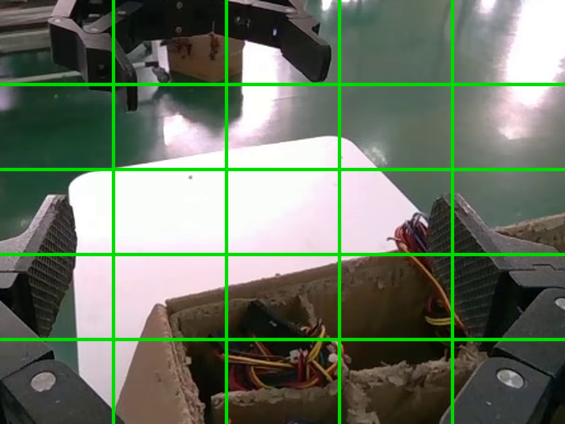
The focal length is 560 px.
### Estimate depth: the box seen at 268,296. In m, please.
0.424 metres

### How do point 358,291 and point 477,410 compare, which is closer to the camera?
Point 477,410

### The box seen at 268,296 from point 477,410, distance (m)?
0.347 metres

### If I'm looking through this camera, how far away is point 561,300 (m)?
0.108 metres

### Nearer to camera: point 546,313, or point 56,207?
Point 546,313

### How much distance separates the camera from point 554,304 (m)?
0.107 metres

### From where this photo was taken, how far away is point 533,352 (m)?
0.094 metres

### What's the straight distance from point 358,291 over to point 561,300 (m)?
0.355 metres

